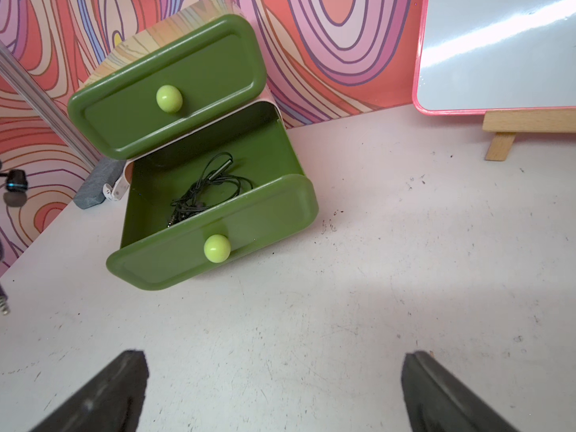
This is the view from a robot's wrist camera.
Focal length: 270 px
1. Which sideways direction, as seen in the image, moves the gripper toward the round knob at (216, 246)?
left
2. In image coordinates, must the drawer knob at (168, 93) move up or down to reach the round knob at (216, 246)?
down
3. In the camera image, which side of the drawer knob at (168, 93) is the hand on: right or left?
right
